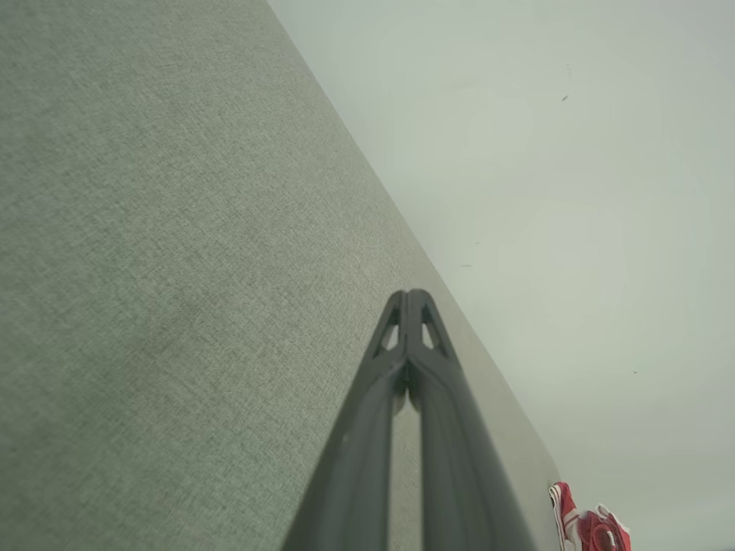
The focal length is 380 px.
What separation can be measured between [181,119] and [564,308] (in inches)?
26.46

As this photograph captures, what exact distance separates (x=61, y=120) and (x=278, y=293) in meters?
0.120

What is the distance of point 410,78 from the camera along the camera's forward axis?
53.3cm

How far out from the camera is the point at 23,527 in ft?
0.345

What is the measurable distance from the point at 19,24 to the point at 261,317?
162 millimetres

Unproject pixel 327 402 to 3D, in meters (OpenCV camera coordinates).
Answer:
(-0.023, 0.074, 0.212)

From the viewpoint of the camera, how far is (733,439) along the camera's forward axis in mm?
734

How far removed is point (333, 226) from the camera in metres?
0.298

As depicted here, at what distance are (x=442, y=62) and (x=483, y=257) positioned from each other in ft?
1.031

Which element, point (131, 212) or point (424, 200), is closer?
point (131, 212)

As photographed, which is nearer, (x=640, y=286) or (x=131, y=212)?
(x=131, y=212)

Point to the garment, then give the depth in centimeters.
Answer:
(594, 524), 45.4 centimeters

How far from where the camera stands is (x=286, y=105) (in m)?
0.330

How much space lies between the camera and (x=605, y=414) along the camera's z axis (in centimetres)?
77.0

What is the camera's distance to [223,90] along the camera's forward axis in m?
0.258

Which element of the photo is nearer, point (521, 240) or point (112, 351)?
point (112, 351)

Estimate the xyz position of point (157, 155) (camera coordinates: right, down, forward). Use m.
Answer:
(-0.102, -0.059, 0.189)

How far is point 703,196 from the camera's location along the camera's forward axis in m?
0.519
